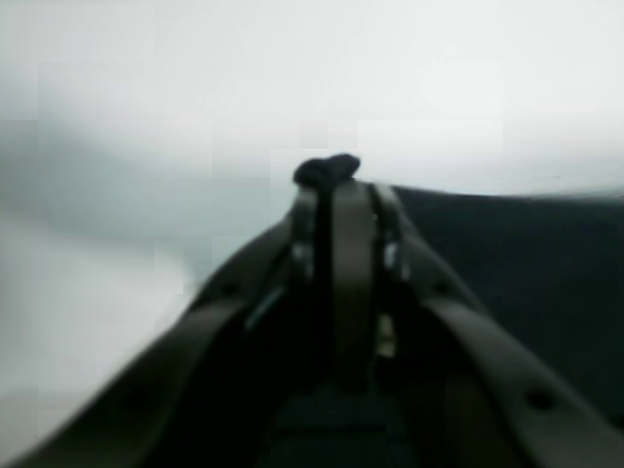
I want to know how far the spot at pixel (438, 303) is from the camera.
around 82mm
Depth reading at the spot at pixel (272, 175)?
around 234mm
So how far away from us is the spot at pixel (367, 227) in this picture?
around 103mm
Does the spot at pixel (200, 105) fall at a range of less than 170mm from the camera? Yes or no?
no
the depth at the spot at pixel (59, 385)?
around 225mm
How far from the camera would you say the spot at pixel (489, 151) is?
around 236mm
